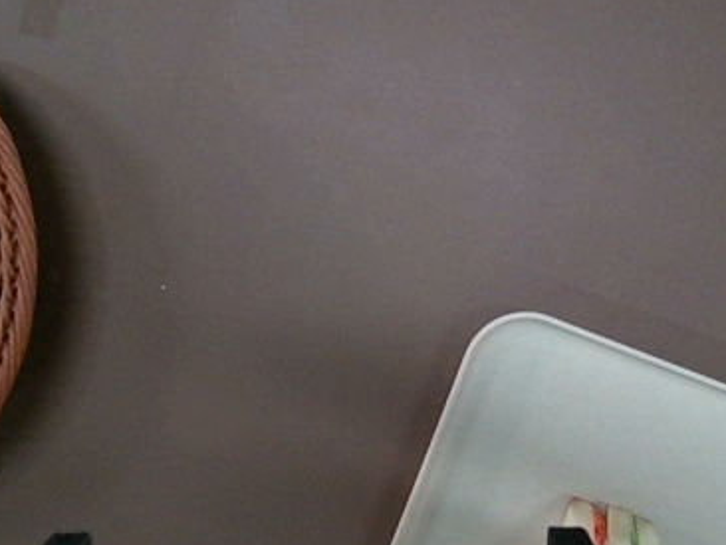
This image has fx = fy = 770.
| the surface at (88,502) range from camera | 45.2 cm. |
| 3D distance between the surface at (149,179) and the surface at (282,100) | 8.9 cm. |
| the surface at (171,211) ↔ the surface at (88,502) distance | 17.7 cm. |
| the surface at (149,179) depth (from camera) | 43.8 cm. |
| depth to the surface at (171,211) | 43.7 cm. |
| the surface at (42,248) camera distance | 44.8 cm. |
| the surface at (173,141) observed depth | 43.5 cm. |
